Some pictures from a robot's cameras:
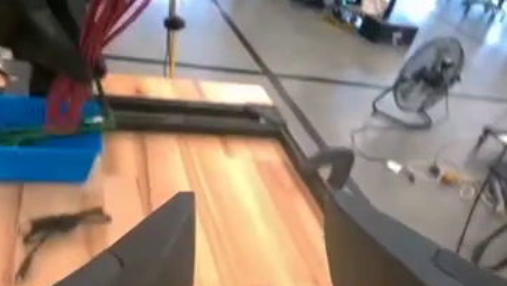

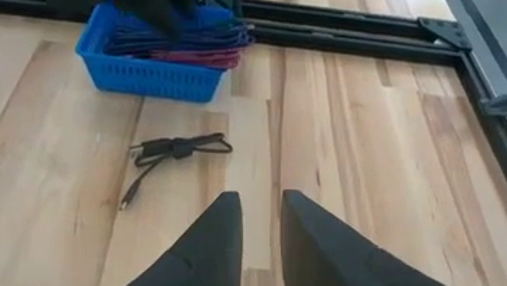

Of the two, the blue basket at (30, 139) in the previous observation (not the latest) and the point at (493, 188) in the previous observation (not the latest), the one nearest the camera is the blue basket at (30, 139) in the previous observation (not the latest).
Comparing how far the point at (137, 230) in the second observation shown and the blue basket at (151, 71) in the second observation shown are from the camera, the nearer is the point at (137, 230) in the second observation shown.
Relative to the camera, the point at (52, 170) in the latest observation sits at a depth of 0.41 m.
